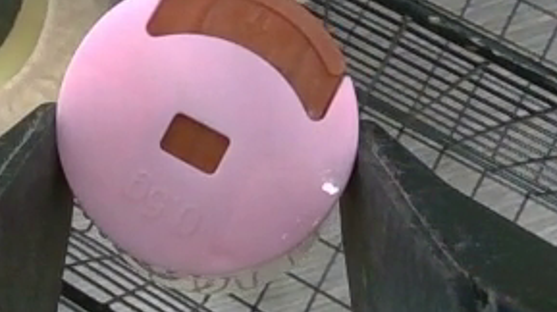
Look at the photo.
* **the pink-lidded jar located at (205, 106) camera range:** 128 mm.
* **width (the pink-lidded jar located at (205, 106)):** 47 mm.
